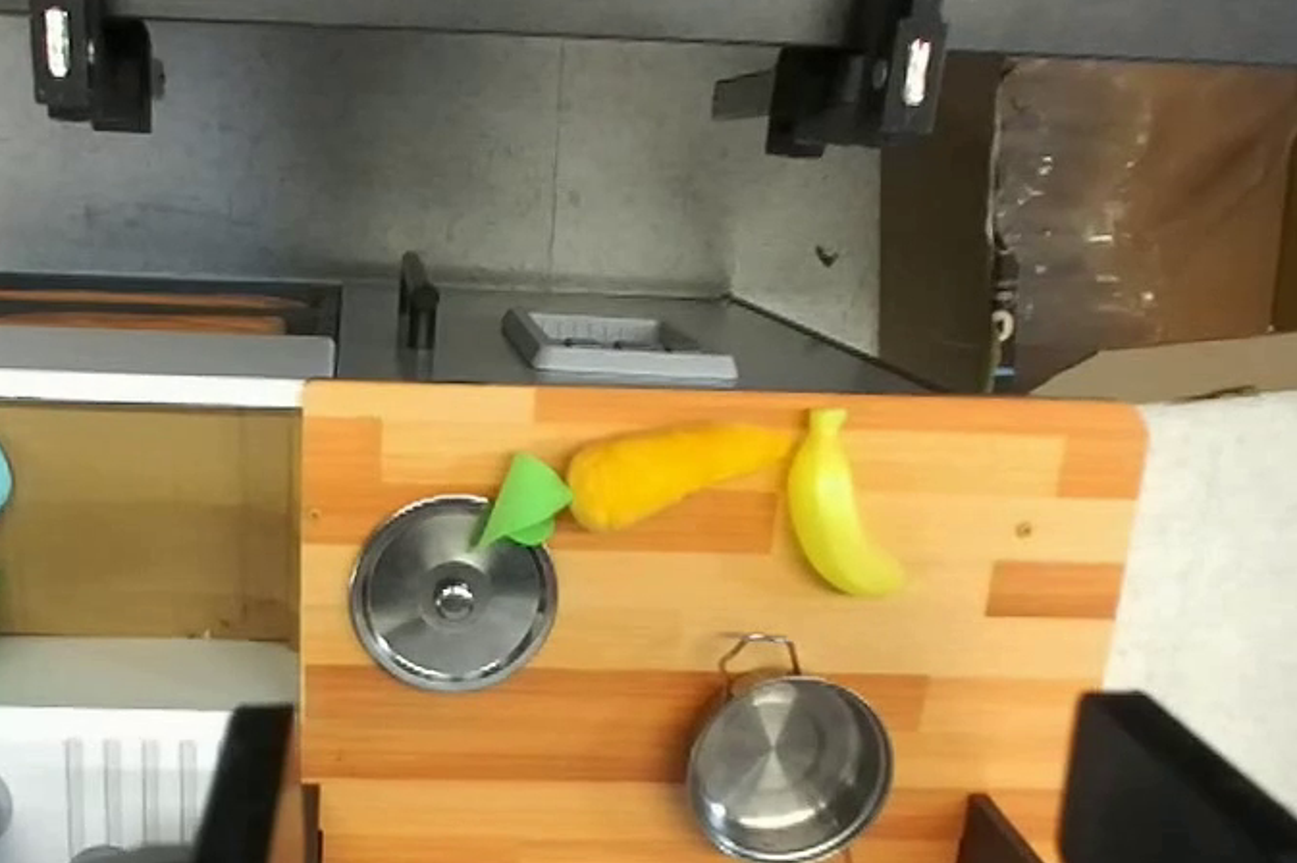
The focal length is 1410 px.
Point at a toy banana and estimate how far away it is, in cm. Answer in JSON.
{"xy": [833, 511], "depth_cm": 63.7}
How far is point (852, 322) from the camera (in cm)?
123.1
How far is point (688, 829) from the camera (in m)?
0.708
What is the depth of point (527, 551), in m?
0.660
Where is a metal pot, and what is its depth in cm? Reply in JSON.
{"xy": [789, 773], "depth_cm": 69.6}
